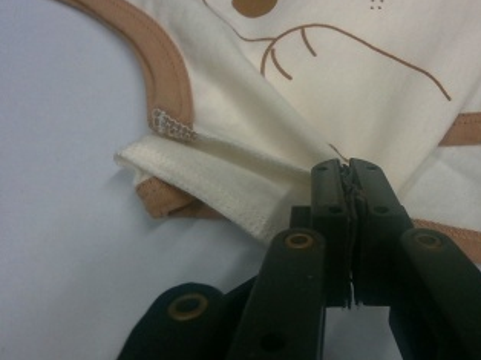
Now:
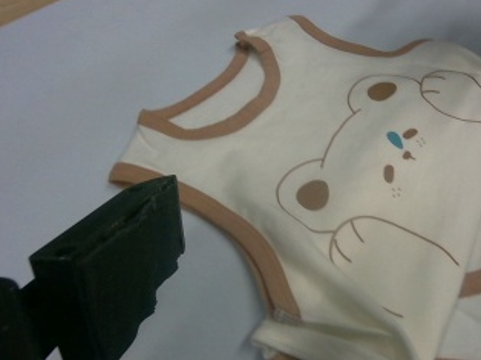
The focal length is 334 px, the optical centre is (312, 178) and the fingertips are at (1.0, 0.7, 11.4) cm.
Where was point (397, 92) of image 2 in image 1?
out of view
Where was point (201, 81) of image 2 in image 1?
out of view
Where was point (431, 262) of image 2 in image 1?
[409, 90]
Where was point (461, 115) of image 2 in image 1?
out of view
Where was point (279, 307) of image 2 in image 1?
[160, 107]
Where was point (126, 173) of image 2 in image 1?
out of view
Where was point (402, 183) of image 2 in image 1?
out of view
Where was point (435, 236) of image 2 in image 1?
[423, 61]
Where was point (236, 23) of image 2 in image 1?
out of view
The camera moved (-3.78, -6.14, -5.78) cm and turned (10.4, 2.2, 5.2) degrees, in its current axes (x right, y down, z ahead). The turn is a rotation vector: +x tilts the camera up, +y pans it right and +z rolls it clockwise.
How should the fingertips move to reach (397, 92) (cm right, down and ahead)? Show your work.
In image 1: out of view, so can't triangulate
Estimated depth ≈ 27.2 cm
Right of the camera = (x - centre x) * depth / focal length = (397 - 312) * 27.2 / 334 = 6.9 cm
Down from the camera = (y - centre y) * depth / focal length = (92 - 178) * 27.2 / 334 = -7.0 cm
From the fingertips = (right, down, depth) - fingertips = (6.9, -7.0, 27.2) - (1.0, 0.7, 11.4) = (5.9, -7.7, 15.8) cm
Between the fingers? no
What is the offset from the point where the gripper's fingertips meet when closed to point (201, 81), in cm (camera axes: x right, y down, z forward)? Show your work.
In image 1: out of view, so can't triangulate
Estimated depth ≈ 26.8 cm
Right of the camera = (x - centre x) * depth / focal length = (201 - 312) * 26.8 / 334 = -8.9 cm
Down from the camera = (y - centre y) * depth / focal length = (81 - 178) * 26.8 / 334 = -7.8 cm
From the fingertips = (right, down, depth) - fingertips = (-8.9, -7.8, 26.8) - (1.0, 0.7, 11.4) = (-9.9, -8.5, 15.4) cm
Between the fingers? no
